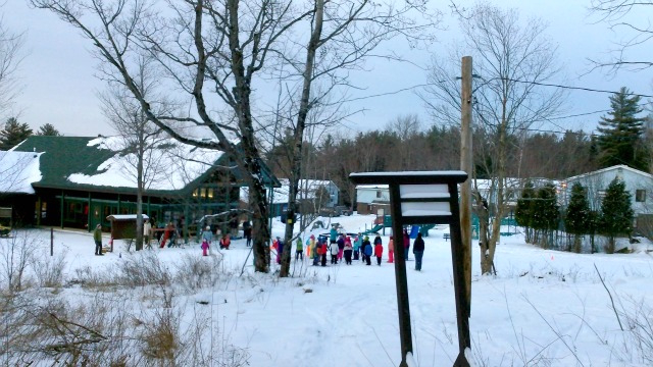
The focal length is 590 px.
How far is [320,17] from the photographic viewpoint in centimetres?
1234

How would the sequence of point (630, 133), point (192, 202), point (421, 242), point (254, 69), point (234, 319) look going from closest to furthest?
point (234, 319) < point (254, 69) < point (421, 242) < point (192, 202) < point (630, 133)

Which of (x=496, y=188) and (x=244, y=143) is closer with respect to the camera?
(x=244, y=143)

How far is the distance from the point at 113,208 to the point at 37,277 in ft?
92.0

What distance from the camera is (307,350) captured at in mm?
6273

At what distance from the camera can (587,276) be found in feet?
48.9

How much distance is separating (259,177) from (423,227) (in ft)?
103

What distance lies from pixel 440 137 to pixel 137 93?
80.3 ft

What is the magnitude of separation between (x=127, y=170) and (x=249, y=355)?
33047 mm

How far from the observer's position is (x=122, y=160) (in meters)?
37.9

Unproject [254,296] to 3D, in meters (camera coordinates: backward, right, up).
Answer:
(-8.95, -1.09, -1.70)

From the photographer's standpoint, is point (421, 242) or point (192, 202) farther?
point (192, 202)

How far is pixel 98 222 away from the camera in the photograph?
39.2m

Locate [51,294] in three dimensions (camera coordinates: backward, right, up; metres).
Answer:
(-9.05, -4.21, -1.69)

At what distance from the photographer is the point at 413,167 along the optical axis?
41.7m

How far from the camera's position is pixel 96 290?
380 inches

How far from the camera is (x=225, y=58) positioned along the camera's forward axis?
40.5 feet

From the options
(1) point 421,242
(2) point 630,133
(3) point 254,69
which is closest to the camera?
(3) point 254,69

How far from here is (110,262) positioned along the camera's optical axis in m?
20.9

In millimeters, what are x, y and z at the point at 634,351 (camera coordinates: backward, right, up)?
(-6031, 3135, -1710)

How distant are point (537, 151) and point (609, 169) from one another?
686 inches

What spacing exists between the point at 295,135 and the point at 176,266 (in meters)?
3.71

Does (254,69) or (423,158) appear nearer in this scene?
(254,69)
